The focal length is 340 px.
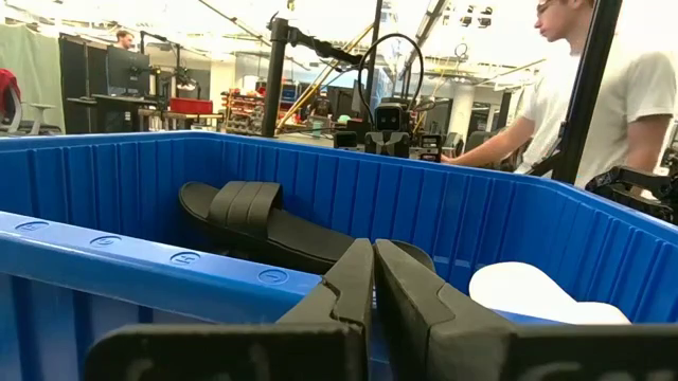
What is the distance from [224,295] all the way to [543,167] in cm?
74.7

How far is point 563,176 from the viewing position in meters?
0.674

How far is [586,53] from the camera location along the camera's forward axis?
632mm

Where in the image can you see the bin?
(445, 212)

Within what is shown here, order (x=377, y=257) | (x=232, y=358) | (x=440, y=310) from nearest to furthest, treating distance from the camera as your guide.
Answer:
(x=232, y=358) < (x=440, y=310) < (x=377, y=257)

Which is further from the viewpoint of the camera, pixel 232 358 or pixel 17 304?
pixel 17 304

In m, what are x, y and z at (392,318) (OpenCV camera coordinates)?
(0.012, 0.030, 0.082)

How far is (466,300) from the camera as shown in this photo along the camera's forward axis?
66 mm

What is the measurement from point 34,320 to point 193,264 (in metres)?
0.082

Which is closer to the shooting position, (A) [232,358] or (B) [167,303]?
(A) [232,358]

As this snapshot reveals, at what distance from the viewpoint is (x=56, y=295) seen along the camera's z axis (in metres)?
0.126

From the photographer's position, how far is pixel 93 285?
4.47 inches

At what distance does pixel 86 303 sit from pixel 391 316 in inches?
4.49

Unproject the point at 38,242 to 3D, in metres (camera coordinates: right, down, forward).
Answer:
(-0.103, 0.017, 0.115)

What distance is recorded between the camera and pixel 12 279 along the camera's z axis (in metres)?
0.126

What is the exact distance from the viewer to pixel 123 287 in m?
0.112

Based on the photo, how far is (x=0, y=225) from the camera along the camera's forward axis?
4.81 inches

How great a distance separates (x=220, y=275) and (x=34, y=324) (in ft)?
0.307
